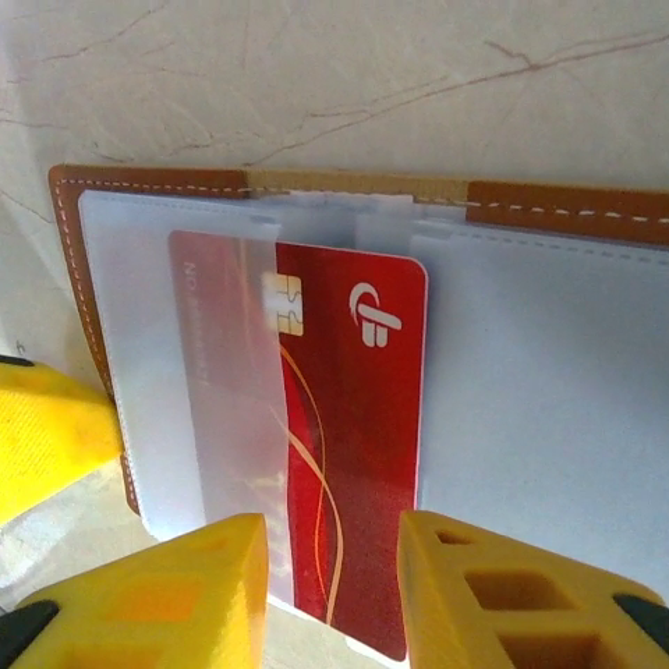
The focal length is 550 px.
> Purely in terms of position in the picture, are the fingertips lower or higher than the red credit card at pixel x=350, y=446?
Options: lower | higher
lower
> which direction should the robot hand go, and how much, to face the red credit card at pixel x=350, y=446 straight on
right: 0.4 cm and up: 0.9 cm
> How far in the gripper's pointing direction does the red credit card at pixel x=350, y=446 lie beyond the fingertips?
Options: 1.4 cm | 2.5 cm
1.4 cm
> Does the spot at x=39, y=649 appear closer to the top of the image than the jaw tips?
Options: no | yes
no
